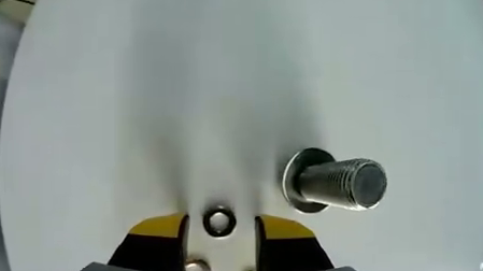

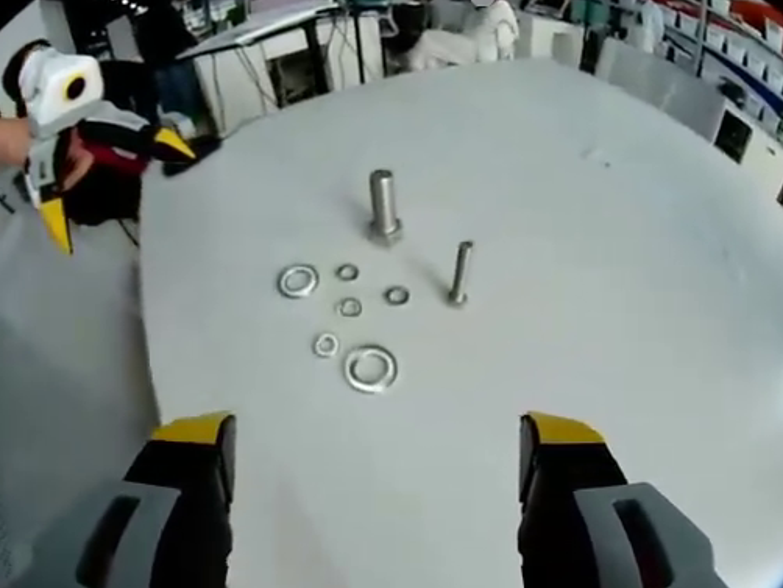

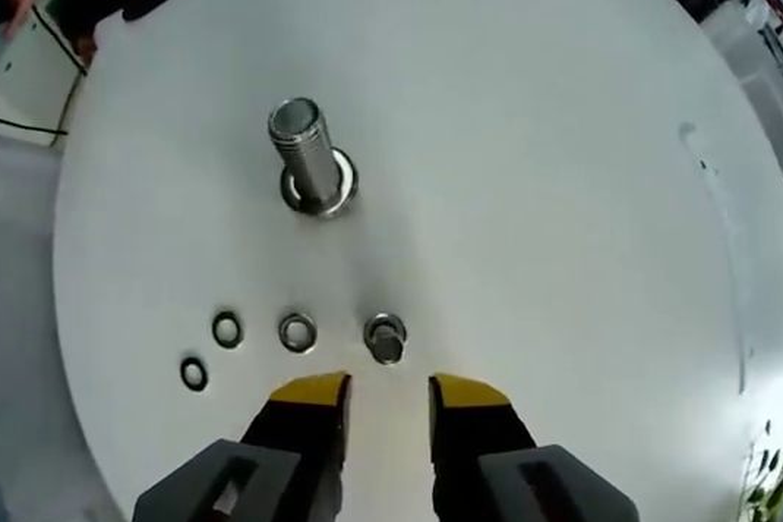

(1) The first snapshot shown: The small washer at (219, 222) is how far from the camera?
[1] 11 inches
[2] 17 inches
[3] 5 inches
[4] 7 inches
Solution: 3
